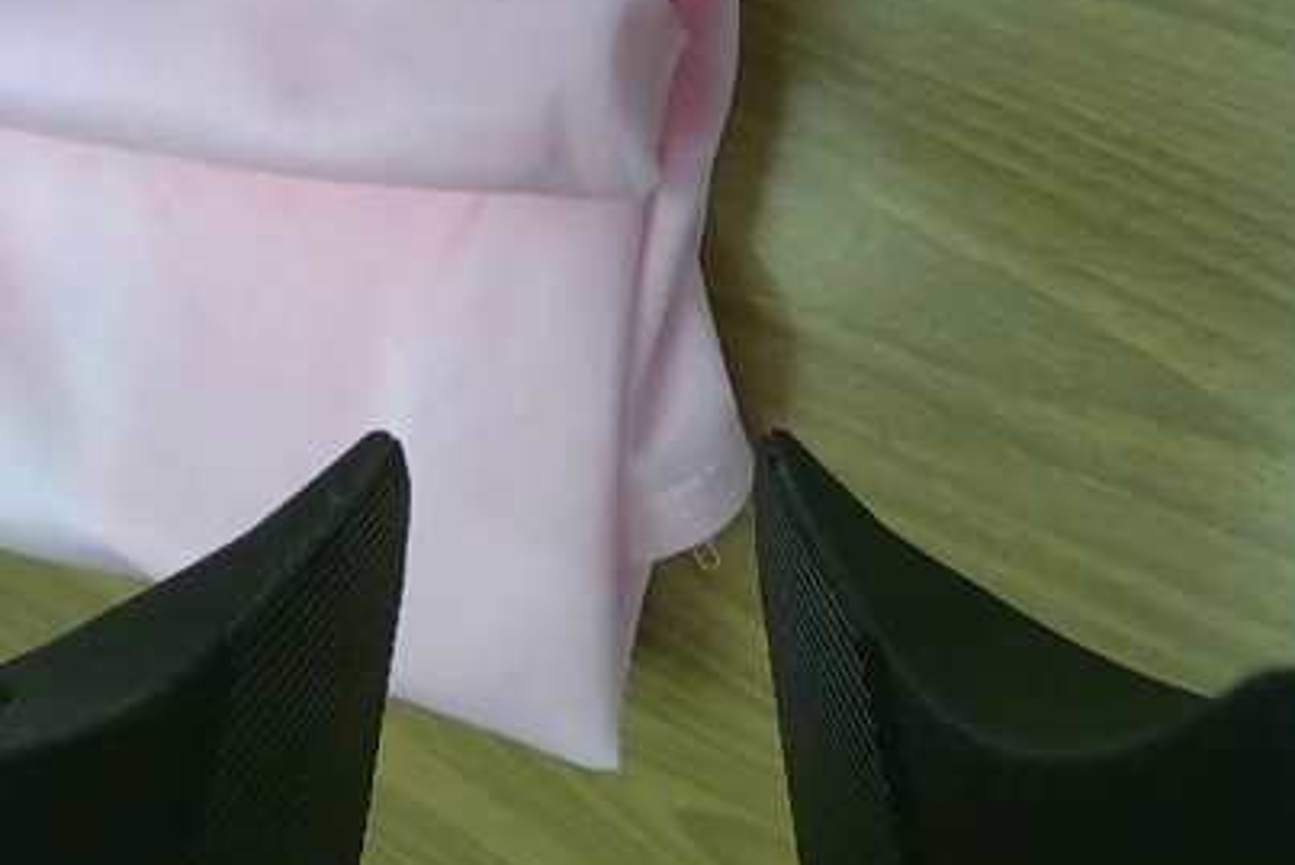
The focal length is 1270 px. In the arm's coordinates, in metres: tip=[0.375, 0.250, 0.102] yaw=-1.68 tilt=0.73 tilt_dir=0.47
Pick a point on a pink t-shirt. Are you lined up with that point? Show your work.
Pink t-shirt: at (168, 30)
Spot straight below the gripper: (803, 280)
Gap right in the picture ≈ -0.086 m
Gap up in the picture ≈ 0.046 m
Picture right, in the arm's axes = (cos(yaw), sin(yaw)) = (cos(-1.68), sin(-1.68)) = (-0.109, -0.994)
Picture up, in the arm's axes = (-sin(yaw), cos(yaw)) = (0.994, -0.109)
Move = gap right × picture right + gap up × picture up = -0.086 × (-0.109, -0.994) + 0.046 × (0.994, -0.109) = (0.055, 0.080) m
New position = tip + move = (0.375, 0.250) + (0.055, 0.080) = (0.430, 0.330) m
Length of the move = √(0.055² + 0.080²) = 0.097 m
Lined up (within 0.02 m)? 0.097 ≥ 0.02, so no
